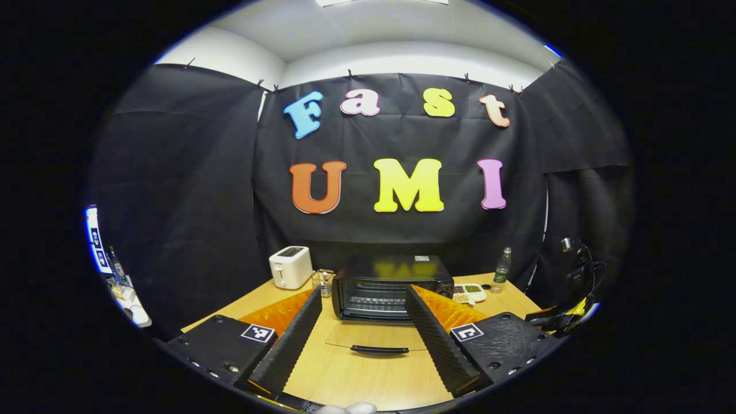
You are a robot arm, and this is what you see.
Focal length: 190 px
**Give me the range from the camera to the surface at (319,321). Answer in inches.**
Maybe 17.9 in.

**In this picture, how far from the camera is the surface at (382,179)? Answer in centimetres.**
Estimated at 82.9 cm.

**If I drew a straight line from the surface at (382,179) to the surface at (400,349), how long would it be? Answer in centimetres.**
Roughly 74.9 cm.

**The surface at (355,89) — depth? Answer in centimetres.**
Depth: 82.1 cm.

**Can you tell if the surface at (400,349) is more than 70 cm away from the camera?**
No.

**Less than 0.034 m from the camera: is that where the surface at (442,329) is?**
No.

